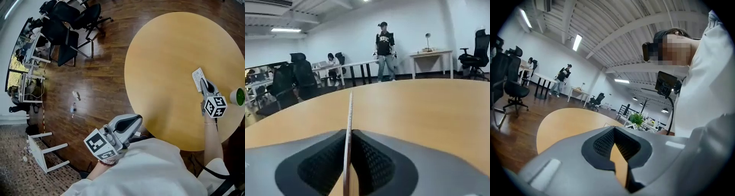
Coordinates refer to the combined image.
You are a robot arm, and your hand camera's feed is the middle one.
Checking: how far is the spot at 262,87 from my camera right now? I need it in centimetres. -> 306.2 cm.
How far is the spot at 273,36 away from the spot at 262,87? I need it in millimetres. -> 2323 mm.
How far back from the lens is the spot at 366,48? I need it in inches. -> 154.2 in.
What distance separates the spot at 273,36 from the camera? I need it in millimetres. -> 3455 mm.
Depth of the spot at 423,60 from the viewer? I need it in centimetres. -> 335.8 cm.
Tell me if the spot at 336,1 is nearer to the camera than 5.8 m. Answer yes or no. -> Yes.
